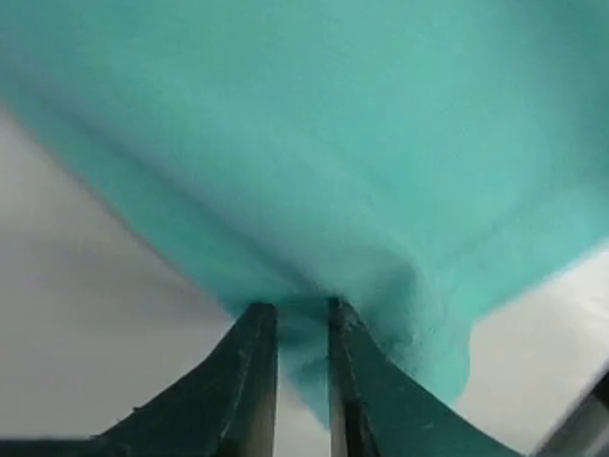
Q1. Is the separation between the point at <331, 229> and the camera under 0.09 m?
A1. no

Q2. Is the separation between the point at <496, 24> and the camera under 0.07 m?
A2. no

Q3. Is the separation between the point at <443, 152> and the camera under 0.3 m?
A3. yes

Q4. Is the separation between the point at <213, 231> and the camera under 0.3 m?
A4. yes

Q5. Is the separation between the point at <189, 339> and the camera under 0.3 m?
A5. yes

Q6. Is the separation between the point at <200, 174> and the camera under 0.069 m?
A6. no

